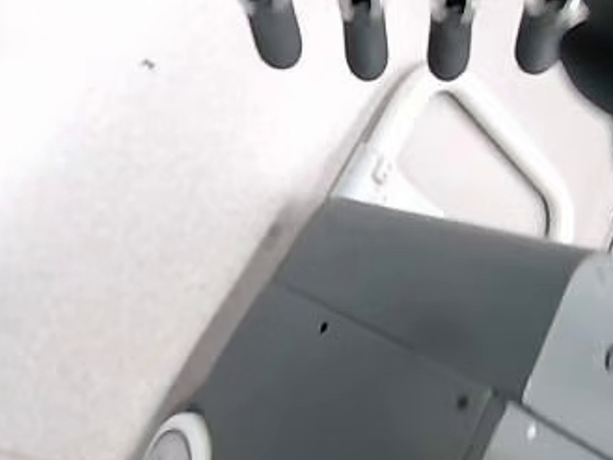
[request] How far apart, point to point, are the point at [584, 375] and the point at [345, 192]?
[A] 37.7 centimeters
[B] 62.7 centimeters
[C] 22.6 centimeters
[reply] A
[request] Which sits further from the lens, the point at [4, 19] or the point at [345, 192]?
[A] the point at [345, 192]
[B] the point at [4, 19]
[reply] A
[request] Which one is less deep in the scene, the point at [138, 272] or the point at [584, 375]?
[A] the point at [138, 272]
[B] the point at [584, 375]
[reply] B
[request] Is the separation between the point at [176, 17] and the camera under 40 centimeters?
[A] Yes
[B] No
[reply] B
